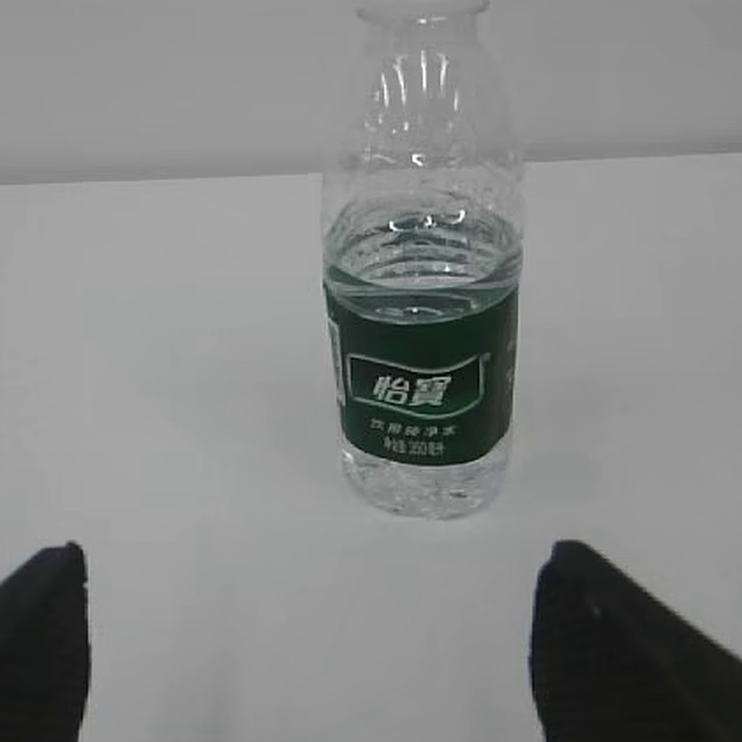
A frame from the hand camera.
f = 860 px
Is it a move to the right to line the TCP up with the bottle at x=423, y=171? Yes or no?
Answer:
Yes
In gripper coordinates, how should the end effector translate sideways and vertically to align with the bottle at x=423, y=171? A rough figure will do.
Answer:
It's 3 centimeters to the right and 3 centimeters up in the gripper's frame.
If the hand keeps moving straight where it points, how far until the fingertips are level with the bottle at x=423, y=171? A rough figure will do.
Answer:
13 centimeters in the pointing direction.
